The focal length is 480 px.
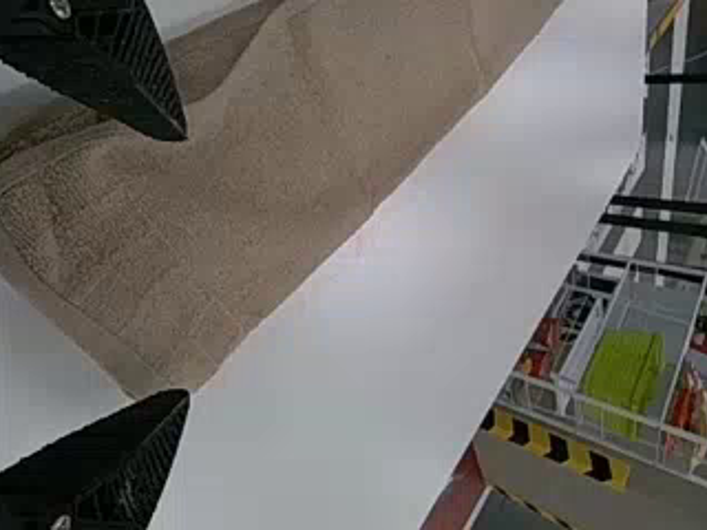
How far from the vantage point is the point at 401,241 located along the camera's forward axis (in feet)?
1.423

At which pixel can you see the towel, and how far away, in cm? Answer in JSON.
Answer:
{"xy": [237, 208], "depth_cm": 28.7}

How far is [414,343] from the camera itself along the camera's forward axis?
1.588ft

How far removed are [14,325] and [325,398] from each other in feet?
0.760

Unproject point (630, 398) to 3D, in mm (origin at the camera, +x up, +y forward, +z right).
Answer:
(-446, 1539, 924)

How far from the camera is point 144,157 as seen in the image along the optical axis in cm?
24.6

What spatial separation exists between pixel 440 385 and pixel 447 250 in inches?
6.27

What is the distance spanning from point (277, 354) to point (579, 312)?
2.255 meters

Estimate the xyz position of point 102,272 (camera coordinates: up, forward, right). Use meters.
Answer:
(-0.004, 0.237, -0.120)

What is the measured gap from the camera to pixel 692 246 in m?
6.031

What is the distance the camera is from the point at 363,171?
35.8 cm

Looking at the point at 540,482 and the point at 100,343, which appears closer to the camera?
the point at 100,343

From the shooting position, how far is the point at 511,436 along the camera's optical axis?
7.774ft

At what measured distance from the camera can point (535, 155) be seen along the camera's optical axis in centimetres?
62.0

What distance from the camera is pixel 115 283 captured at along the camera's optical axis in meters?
0.242

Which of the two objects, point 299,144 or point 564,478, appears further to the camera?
point 564,478

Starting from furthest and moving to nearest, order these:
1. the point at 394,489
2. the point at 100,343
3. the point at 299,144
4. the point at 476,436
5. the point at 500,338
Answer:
the point at 476,436, the point at 500,338, the point at 394,489, the point at 299,144, the point at 100,343

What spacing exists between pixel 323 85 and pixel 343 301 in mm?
166
